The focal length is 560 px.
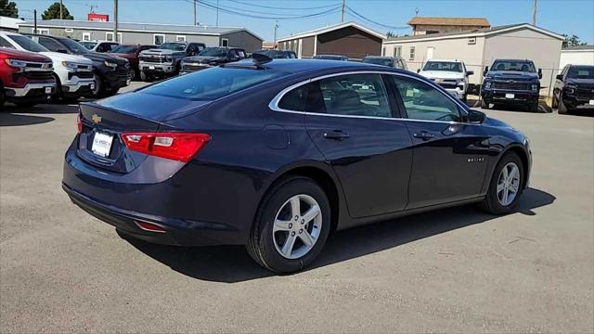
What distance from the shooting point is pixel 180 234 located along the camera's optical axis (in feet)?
11.9

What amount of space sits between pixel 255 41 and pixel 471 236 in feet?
188

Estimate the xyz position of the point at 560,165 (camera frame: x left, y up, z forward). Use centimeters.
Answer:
(-447, 2, 948)

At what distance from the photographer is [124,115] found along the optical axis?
384cm

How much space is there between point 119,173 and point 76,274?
2.78 feet

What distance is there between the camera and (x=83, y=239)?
4648 mm

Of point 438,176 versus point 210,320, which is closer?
point 210,320

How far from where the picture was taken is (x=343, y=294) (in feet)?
12.7

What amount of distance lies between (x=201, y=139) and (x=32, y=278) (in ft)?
5.14

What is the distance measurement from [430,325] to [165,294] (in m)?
1.74

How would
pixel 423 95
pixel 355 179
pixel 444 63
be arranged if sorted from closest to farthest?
pixel 355 179 < pixel 423 95 < pixel 444 63

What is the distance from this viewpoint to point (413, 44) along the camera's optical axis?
4006cm

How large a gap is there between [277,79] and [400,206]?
1590 millimetres

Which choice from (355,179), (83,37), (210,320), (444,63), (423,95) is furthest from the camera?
(83,37)

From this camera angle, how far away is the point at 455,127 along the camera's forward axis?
17.6 feet

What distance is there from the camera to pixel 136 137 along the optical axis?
12.1 feet

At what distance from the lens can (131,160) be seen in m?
3.70

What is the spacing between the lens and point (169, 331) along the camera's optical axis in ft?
10.7

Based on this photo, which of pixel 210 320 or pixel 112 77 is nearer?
pixel 210 320

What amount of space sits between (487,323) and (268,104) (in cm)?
210

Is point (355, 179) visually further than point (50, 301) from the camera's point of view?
Yes

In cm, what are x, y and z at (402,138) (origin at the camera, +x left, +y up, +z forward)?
(-90, 24, 478)

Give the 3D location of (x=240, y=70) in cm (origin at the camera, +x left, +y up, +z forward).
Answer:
(49, 85, 489)
